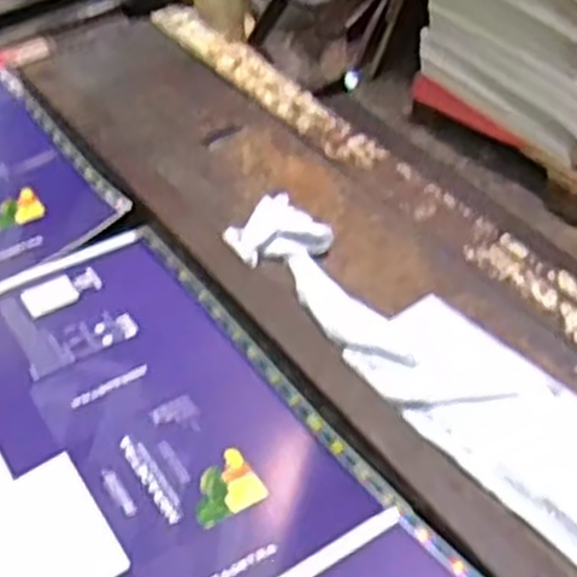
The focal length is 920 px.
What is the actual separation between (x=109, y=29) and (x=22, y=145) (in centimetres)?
29.3

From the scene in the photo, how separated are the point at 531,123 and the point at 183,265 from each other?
1449 mm

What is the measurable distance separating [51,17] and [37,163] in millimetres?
406

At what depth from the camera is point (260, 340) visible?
80.7cm

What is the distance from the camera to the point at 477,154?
2361mm

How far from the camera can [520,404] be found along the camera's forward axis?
0.741m

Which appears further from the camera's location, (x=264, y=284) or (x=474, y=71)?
(x=474, y=71)

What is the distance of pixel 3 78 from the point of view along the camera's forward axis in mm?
1215

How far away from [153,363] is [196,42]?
59.5 cm

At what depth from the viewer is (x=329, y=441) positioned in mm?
727

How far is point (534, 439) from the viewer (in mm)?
714

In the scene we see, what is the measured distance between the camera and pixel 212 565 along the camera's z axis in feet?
2.145

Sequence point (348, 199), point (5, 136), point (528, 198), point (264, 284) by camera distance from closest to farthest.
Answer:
point (264, 284)
point (348, 199)
point (5, 136)
point (528, 198)

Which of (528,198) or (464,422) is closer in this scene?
(464,422)

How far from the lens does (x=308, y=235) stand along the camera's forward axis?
90.1 centimetres

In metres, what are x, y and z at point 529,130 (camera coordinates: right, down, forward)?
(0.563, -0.369, 2.171)

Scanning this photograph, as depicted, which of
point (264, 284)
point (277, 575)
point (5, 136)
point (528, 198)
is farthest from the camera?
point (528, 198)

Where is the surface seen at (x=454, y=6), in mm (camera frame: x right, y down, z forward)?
(402, -682, 2245)

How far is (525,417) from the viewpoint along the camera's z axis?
731mm

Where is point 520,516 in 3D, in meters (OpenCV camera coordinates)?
(0.168, 0.165, 0.666)

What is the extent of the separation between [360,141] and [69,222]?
339mm

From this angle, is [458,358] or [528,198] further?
[528,198]

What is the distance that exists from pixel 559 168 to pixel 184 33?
3.751 feet
